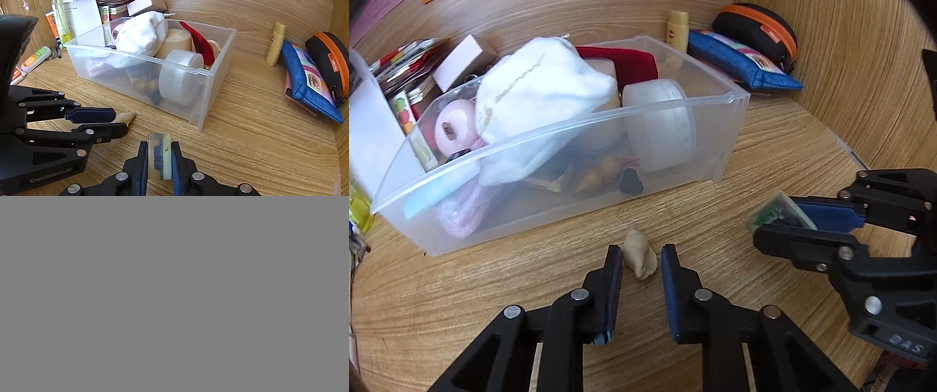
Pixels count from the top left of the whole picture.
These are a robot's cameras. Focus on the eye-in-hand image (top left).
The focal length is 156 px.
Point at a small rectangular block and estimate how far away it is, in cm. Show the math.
Location: (158, 156)
Endpoints: (160, 133), (160, 180)
Span in pixels = 180 - 133 = 47 px
Actual span ~ 3.4 cm
Distance = focal length * actual span / span in pixels = 156 * 3.4 / 47 = 11.3 cm
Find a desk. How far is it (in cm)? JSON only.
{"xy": [248, 155], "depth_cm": 14.7}
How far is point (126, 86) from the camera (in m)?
0.21
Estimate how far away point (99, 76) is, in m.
0.23
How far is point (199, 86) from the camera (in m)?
0.14
